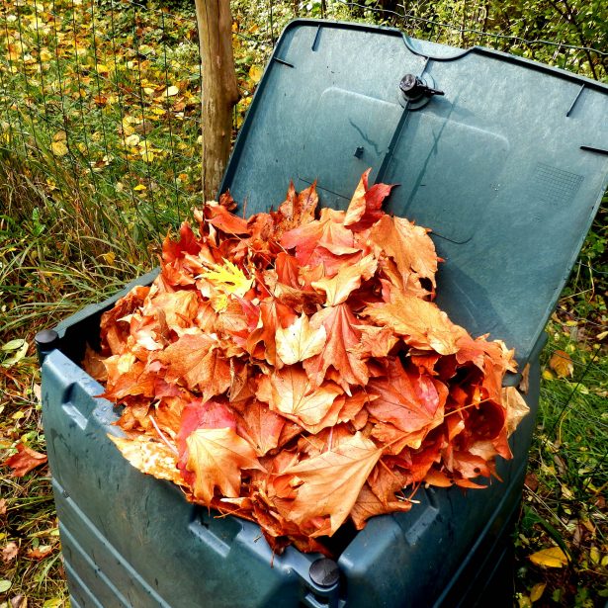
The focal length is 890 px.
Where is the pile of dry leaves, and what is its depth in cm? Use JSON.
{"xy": [302, 370], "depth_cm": 134.1}
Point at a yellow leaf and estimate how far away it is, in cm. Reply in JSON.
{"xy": [217, 462], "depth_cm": 125.9}
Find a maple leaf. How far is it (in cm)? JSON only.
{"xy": [330, 483], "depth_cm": 122.5}
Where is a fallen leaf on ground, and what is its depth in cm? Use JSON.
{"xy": [550, 558], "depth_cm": 192.6}
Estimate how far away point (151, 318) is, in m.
1.52
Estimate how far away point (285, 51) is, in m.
1.77
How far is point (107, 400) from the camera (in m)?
1.43
